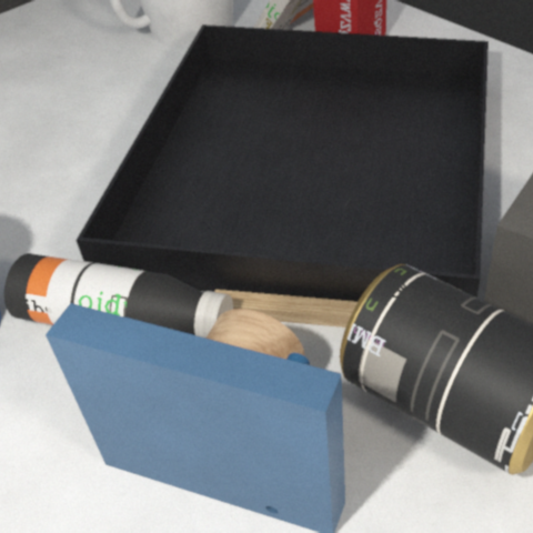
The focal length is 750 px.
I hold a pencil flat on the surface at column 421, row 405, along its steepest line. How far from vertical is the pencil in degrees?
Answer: 6
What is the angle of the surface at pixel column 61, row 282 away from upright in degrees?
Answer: 67
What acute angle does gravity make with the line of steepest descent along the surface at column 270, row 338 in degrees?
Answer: 59
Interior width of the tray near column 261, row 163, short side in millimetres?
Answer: 251
